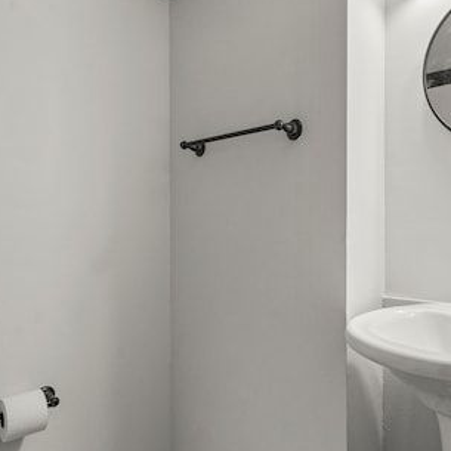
Depth to the black towel bar, please. Report lengths in feet. Tell me briefly. The distance between the lens and the black towel bar is 4.4 feet.
